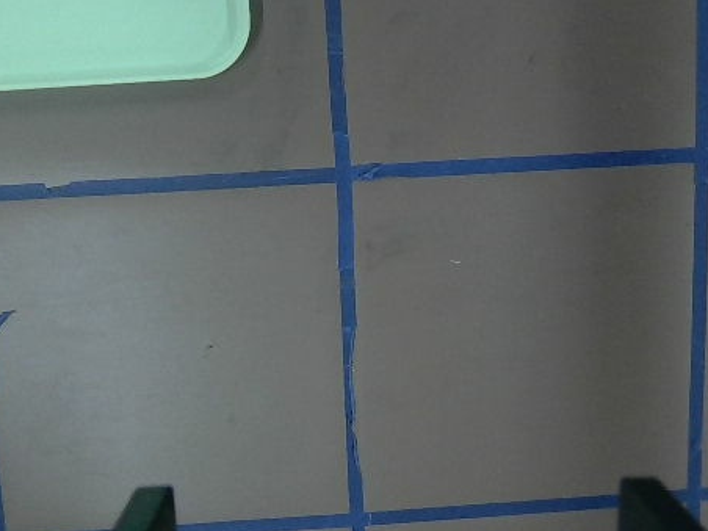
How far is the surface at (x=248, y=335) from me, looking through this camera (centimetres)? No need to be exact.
approximately 49cm
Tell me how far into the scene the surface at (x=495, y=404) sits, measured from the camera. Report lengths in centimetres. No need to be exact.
approximately 51cm
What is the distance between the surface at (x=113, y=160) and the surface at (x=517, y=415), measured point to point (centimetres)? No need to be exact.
approximately 32cm
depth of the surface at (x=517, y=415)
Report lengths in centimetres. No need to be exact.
approximately 51cm
